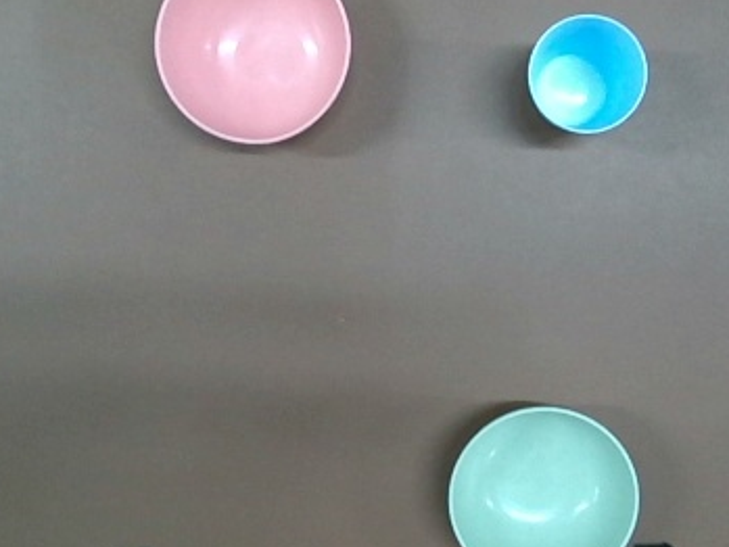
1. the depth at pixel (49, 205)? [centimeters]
64 centimeters.
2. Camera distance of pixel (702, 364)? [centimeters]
59 centimeters.
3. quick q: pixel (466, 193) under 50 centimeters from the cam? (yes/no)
No.
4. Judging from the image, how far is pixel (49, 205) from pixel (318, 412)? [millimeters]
259 millimeters.
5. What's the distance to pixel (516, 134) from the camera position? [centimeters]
59 centimeters.
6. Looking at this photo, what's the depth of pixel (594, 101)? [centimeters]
58 centimeters.
